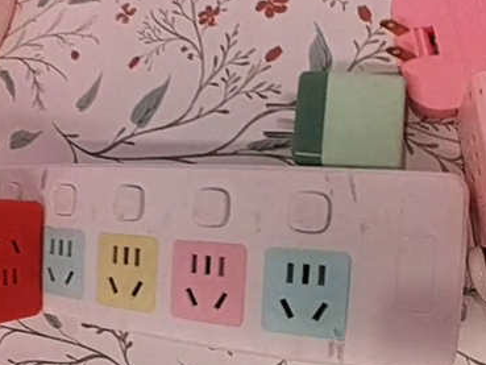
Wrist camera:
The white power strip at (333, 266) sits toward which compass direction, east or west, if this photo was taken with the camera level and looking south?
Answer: West.
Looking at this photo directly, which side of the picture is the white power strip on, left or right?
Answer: Right.
